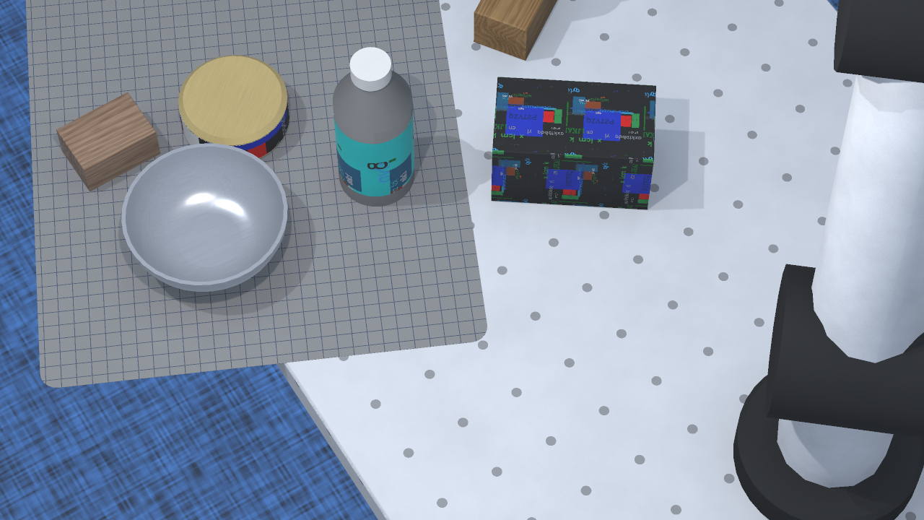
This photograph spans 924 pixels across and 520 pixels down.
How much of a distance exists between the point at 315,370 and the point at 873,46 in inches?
22.87

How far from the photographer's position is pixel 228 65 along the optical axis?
1819 mm

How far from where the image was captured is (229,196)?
1790 millimetres

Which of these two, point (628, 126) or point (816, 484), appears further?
point (628, 126)

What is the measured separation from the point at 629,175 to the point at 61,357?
1.465ft

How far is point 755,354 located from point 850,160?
1.160ft

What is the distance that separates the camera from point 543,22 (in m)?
1.88

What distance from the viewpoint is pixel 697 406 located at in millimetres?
1710

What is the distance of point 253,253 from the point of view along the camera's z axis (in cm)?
176.6

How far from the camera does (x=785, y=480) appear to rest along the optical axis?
1.64m

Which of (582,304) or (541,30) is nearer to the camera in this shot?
(582,304)

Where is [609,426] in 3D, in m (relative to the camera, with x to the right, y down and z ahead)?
(0.108, 0.122, 1.701)

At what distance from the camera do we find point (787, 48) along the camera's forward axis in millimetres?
1871

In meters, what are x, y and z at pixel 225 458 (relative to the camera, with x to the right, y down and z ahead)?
(-0.263, 0.221, 2.580)

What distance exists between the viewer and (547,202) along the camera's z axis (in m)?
1.79

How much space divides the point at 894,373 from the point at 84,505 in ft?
4.20
